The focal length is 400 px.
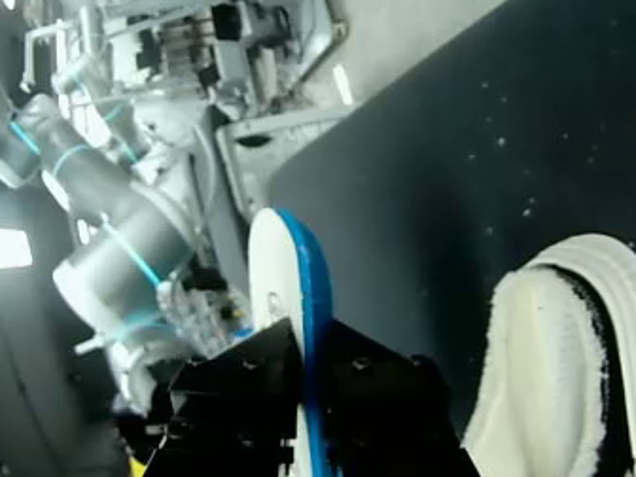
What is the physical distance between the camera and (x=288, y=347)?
0.340ft

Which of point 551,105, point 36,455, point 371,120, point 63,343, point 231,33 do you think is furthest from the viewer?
point 63,343

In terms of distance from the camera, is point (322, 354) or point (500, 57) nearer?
point (322, 354)

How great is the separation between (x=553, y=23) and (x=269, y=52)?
2743 millimetres

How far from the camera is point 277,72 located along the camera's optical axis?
2.397 metres

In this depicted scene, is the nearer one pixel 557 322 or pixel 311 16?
pixel 557 322

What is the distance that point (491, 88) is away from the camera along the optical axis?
0.196m

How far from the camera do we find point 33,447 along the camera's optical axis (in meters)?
2.868

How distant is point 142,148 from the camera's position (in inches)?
53.78

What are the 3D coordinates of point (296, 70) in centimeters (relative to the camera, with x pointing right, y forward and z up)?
(-11.9, 207.9, 92.3)

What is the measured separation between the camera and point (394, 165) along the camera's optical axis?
31.5 cm

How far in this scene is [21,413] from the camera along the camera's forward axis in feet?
9.423

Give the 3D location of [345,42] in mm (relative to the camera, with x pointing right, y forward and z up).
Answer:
(130, 1659, 882)

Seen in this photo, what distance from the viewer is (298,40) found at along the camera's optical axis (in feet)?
6.345

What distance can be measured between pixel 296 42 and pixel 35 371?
416.6cm

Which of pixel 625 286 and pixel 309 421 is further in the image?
pixel 625 286

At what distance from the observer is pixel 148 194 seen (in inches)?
16.96

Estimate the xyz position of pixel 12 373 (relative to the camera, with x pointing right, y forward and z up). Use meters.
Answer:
(-2.933, 2.914, -1.457)

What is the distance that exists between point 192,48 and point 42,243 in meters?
3.031

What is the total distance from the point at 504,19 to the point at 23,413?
14.771ft

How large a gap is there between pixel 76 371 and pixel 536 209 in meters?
5.552

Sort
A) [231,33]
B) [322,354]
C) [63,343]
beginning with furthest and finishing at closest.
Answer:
1. [63,343]
2. [231,33]
3. [322,354]

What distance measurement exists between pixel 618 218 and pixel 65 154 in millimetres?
618
